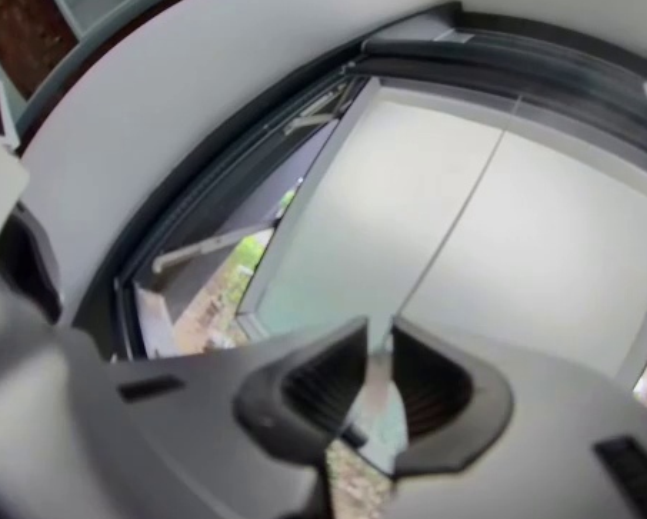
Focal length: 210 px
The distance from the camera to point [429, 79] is 32.3 centimetres.
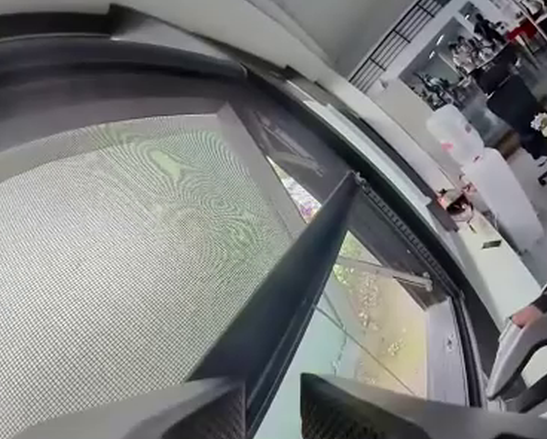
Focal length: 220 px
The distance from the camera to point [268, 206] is 58.2 centimetres.
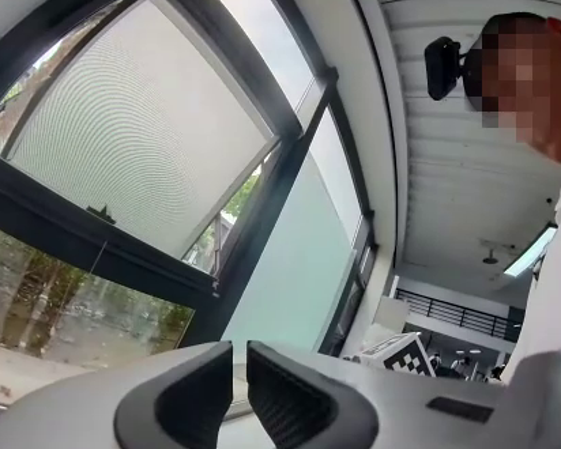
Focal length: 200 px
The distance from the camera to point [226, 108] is 78.6 centimetres.
